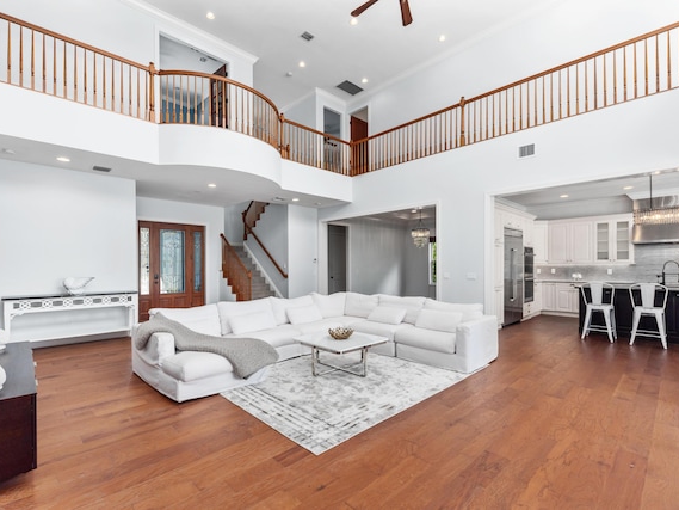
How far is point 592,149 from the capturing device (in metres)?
5.28

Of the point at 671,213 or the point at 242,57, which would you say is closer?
the point at 671,213

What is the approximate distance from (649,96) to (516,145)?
172 cm

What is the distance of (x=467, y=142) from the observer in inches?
279

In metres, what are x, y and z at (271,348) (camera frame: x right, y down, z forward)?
(-0.81, 1.11, 4.17)

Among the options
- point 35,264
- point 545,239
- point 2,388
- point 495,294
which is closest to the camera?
point 2,388

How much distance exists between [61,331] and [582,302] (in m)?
9.18

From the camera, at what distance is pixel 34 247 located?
213 inches

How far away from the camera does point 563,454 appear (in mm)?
2522

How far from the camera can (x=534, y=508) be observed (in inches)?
77.4

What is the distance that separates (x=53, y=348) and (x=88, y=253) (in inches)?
62.5

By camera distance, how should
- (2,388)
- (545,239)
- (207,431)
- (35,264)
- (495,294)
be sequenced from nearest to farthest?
(2,388)
(207,431)
(35,264)
(495,294)
(545,239)

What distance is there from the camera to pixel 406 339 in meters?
4.82

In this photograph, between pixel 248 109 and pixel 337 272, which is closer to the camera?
pixel 248 109

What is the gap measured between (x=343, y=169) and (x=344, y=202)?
2.71 feet

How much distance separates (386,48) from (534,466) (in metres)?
8.05

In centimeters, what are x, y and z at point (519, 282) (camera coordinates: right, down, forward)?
(399, 61, 791)

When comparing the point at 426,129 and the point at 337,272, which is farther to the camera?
the point at 337,272

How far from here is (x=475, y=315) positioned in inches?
191

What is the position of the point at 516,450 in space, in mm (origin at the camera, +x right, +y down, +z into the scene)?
(1266, 1405, 2561)

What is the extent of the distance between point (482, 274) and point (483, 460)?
444 centimetres

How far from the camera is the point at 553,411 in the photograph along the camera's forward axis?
10.6 ft

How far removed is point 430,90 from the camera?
855cm
